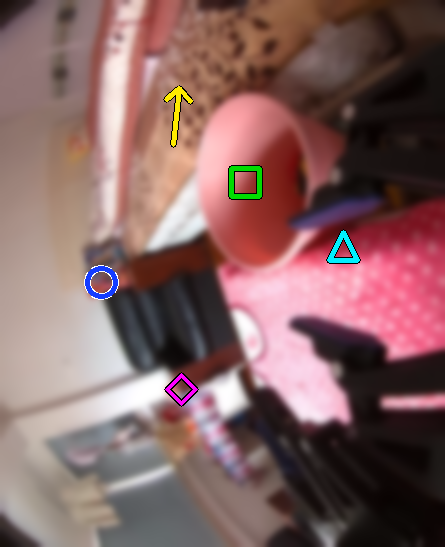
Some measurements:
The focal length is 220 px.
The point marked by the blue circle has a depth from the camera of 155.8 cm.
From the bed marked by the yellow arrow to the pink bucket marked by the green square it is 23.3 cm.
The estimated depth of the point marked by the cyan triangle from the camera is 19.3 cm.
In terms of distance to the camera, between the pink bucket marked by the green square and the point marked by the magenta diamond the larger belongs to the point marked by the magenta diamond.
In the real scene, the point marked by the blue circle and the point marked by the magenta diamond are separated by 98.3 cm, point to point.
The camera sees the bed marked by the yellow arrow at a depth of 30.9 cm.
